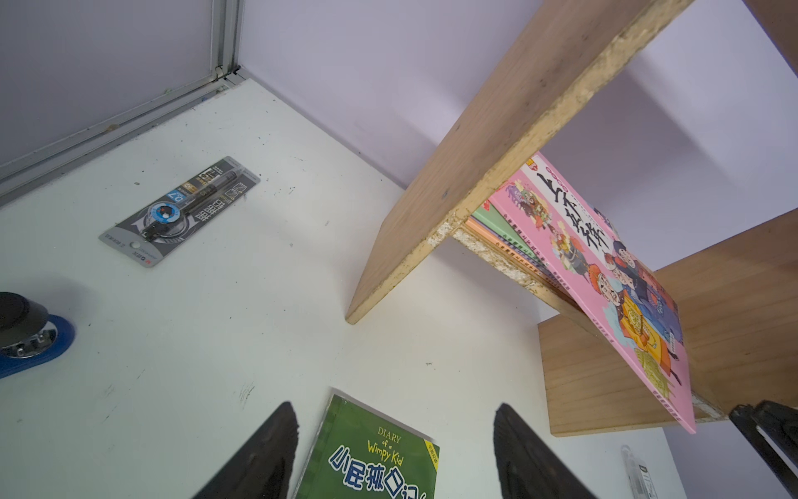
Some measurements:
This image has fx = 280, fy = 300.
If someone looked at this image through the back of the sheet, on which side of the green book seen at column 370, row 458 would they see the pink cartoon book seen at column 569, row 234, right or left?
left
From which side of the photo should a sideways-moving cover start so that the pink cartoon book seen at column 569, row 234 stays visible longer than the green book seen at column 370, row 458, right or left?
left
